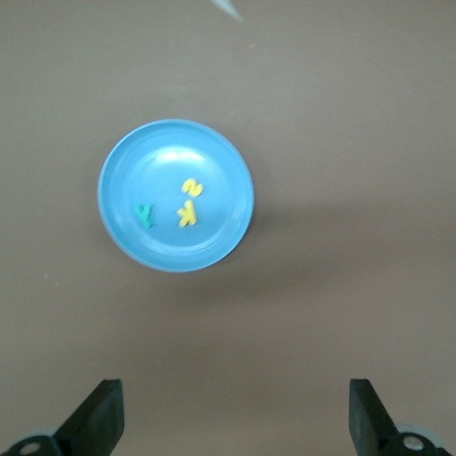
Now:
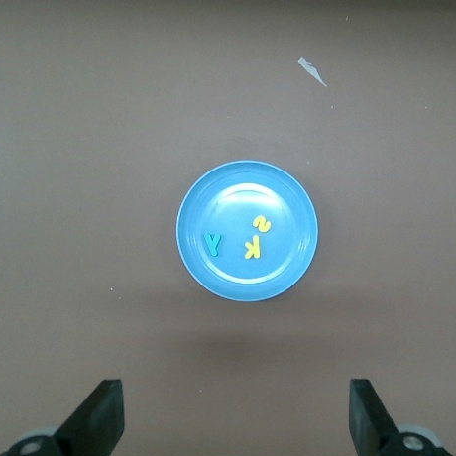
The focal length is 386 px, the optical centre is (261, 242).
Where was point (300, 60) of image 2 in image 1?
out of view
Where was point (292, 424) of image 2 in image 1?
[255, 379]
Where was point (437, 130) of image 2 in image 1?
[371, 59]
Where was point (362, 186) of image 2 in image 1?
[296, 133]
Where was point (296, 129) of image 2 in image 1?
[216, 76]
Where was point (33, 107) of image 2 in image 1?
out of view
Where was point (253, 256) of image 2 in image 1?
[189, 222]
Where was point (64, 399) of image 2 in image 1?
[23, 388]
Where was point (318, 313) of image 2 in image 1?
[266, 271]
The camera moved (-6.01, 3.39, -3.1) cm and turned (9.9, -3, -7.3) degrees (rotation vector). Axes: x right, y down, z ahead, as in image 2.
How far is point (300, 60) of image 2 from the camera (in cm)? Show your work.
In image 1: out of view, so can't triangulate
Estimated depth ≈ 54.4 cm
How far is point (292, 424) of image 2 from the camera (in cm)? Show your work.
In image 1: (255, 379)
Lens distortion: small
With the camera's turn undone = (255, 379) rotated by (-9.9, 3, 7.3) degrees = (252, 459)
Shift in x = 252 - 292 = -40 px
Pixels from centre = 252 - 261 = -9 px
Depth = (focal length × move right - pixels from centre × move ahead) / shift = (386 × (-6.01) - (-9) × (-3.1)) / (-40) = (-2319.86 - 27.9) / (-40) = -2347.76 / (-40) = 58.7 cm
